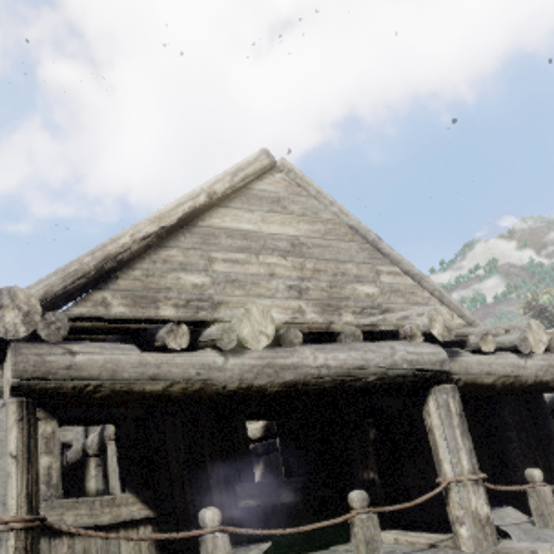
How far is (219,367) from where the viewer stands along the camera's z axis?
17.3ft

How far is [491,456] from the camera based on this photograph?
11162 mm

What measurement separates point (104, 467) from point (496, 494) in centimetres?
854

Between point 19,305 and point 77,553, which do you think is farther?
point 77,553

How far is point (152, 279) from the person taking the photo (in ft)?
26.9

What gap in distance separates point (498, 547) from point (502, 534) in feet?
4.42

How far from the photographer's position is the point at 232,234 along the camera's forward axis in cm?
907

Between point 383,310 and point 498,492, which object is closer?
point 383,310

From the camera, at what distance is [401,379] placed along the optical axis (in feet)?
20.2

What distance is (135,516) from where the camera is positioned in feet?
20.4

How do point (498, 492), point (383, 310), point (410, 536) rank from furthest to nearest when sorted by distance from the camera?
point (498, 492), point (383, 310), point (410, 536)

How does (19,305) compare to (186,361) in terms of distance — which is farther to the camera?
(186,361)

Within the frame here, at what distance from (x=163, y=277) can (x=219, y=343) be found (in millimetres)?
3156

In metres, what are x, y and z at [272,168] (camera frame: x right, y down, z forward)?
(-0.11, -1.62, 9.87)

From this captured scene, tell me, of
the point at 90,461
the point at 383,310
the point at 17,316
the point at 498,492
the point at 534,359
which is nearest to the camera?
the point at 17,316

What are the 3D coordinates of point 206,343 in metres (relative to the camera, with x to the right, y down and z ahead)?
(-0.68, 0.66, 5.50)

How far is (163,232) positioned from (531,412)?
7.12 metres

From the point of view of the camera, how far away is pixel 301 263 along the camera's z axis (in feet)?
31.0

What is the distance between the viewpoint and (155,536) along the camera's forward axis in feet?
14.1

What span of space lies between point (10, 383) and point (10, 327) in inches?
18.8

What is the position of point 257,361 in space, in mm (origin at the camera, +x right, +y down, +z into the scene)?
(-194, 831, 5501)

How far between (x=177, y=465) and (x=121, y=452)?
2.36 ft

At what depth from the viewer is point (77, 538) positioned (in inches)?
233
